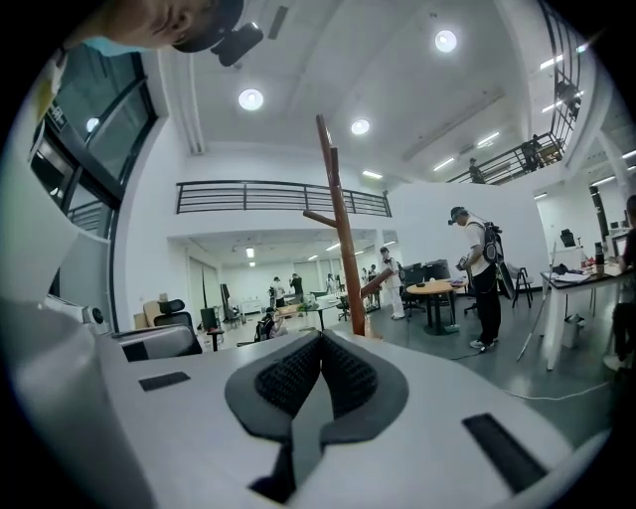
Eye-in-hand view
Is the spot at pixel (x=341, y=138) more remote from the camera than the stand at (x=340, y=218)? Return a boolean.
true
